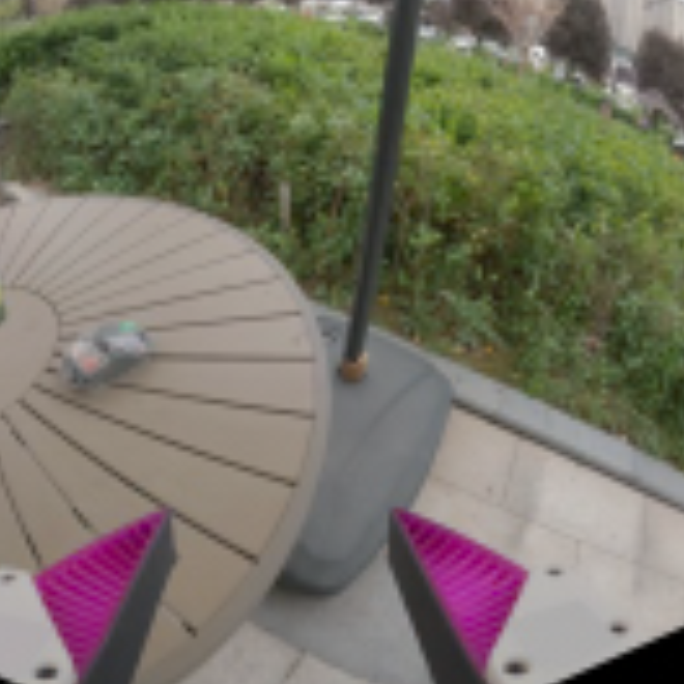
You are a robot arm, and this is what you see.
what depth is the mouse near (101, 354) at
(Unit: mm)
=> 400 millimeters
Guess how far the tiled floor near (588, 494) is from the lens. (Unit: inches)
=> 56.2 inches
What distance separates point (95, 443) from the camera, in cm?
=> 35.5 centimeters
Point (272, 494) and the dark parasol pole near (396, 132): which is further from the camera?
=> The dark parasol pole near (396, 132)
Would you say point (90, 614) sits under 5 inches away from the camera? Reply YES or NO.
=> YES
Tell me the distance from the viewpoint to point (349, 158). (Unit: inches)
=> 66.3 inches
